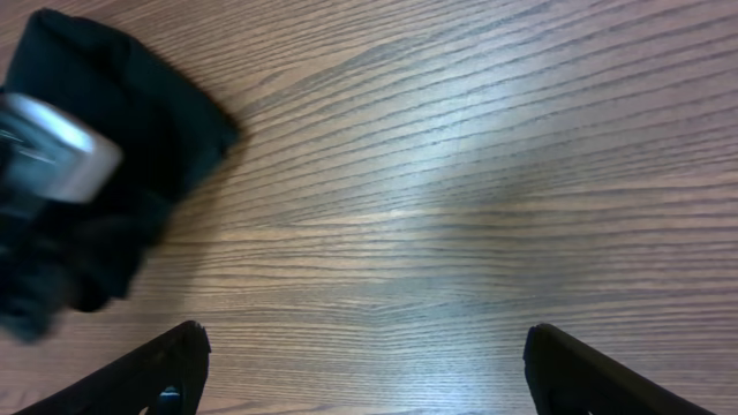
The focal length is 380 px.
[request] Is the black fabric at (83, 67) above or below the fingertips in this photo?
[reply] In the photo, the black fabric at (83, 67) is above the fingertips.
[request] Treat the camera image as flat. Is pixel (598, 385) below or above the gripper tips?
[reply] In the camera image, pixel (598, 385) is below the gripper tips.
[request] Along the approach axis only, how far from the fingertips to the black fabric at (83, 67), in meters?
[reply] The black fabric at (83, 67): 0.244 m.
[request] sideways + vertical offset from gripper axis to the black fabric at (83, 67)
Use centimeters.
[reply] The gripper should go 22.9 cm left and 4.9 cm up.
